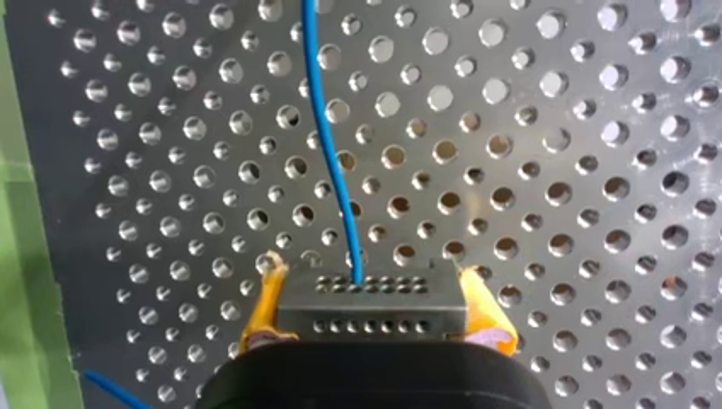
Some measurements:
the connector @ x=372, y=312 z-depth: 118 mm.
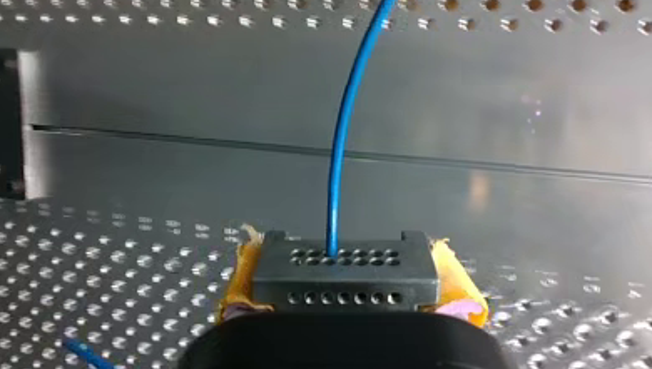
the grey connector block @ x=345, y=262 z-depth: 121 mm.
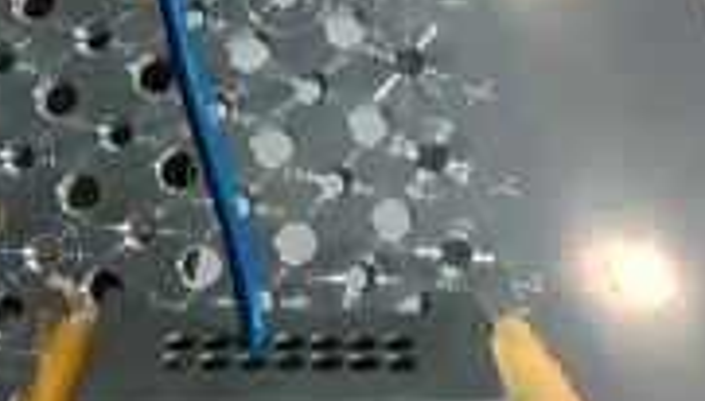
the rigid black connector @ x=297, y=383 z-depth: 108 mm.
